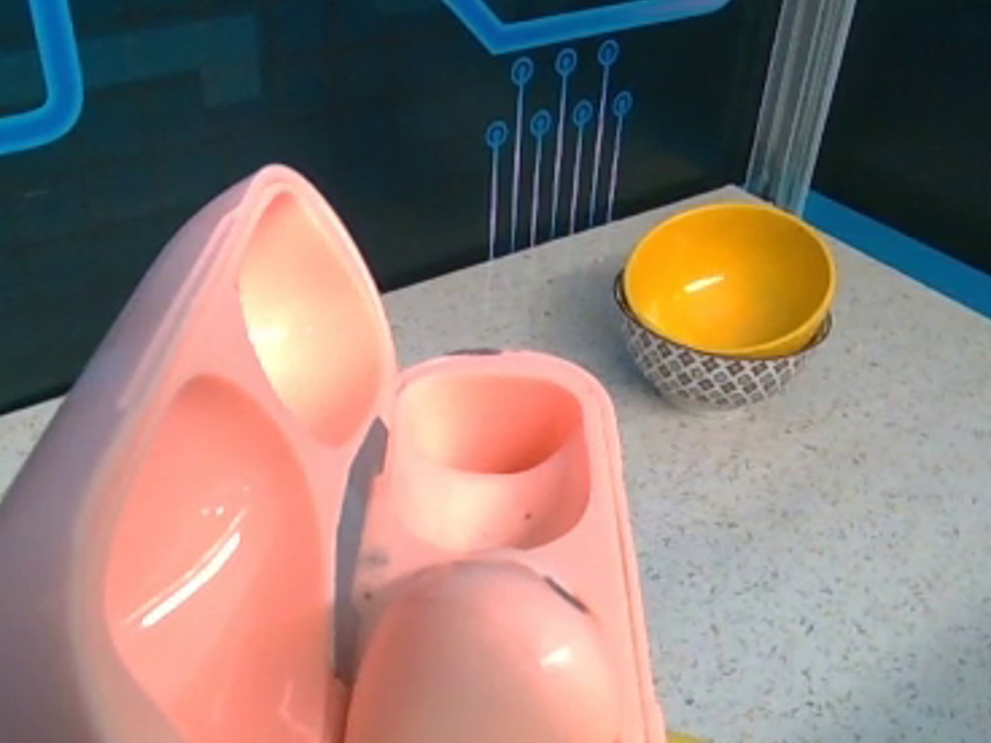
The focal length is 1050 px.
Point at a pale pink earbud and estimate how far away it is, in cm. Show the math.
Location: (486, 706)
Edge pixels: (346, 734), (618, 734)
Span in pixels = 618 - 346 = 272 px
True span ~ 1.5 cm
Depth = focal length * true span / span in pixels = 1050 * 1.5 / 272 = 5.8 cm
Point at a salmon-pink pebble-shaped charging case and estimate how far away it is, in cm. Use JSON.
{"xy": [241, 483], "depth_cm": 6.3}
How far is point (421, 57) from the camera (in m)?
0.622
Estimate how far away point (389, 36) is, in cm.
60.1
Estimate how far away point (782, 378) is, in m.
0.558
